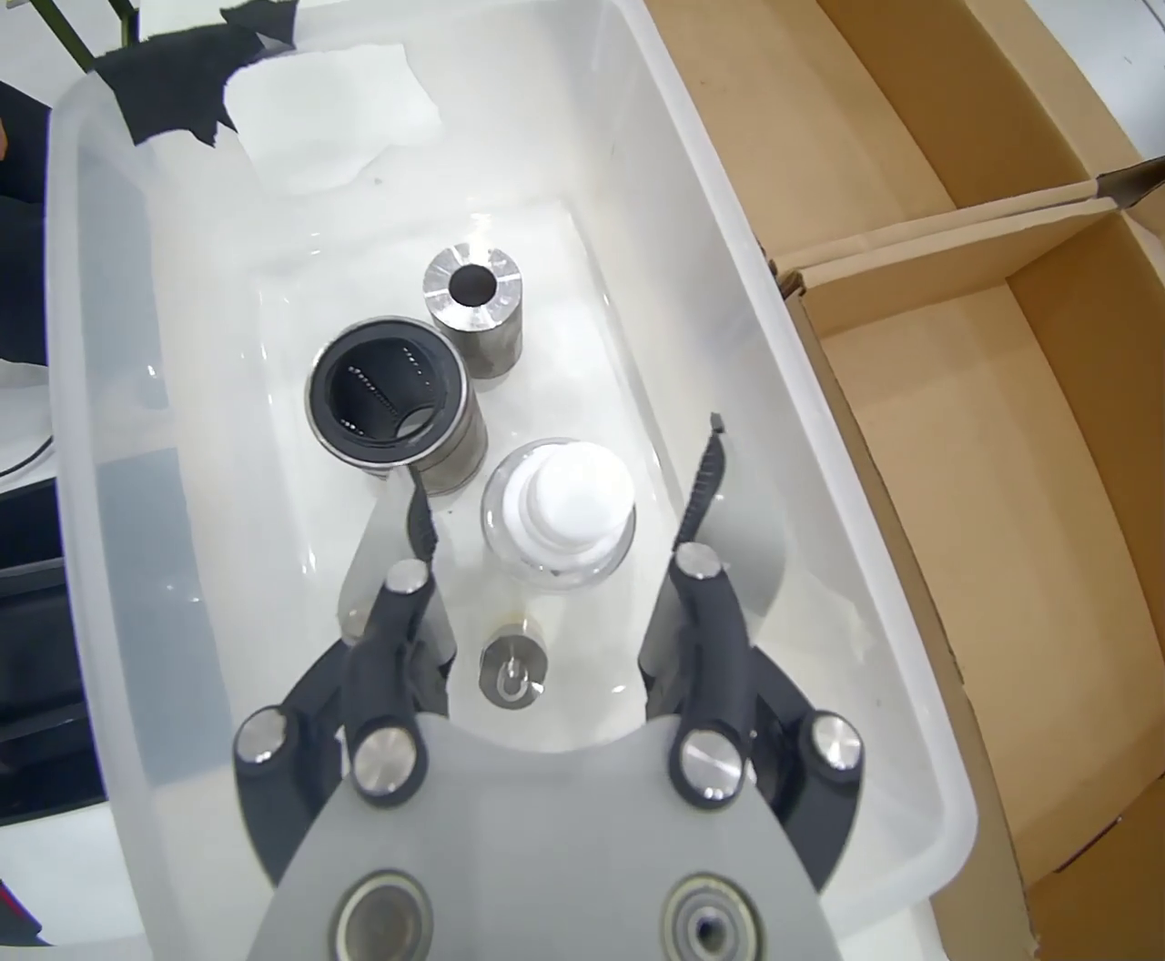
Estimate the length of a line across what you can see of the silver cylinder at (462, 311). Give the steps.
Physical size ~ 3.4 cm
Endpoints: (430, 311), (521, 311)
Size in pixels = 521 - 430 = 91 px
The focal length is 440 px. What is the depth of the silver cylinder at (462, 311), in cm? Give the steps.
Distance from the camera = focal length * physical size / size in pixels = 440 * 3.4 / 91 = 16.4 cm
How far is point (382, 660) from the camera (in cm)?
7.2
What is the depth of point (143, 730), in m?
0.095
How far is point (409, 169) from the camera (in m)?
0.192
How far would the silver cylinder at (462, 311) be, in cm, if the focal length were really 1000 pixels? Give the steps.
Distance from the camera = focal length * physical size / size in pixels = 1000 * 3.4 / 91 = 37.4 cm
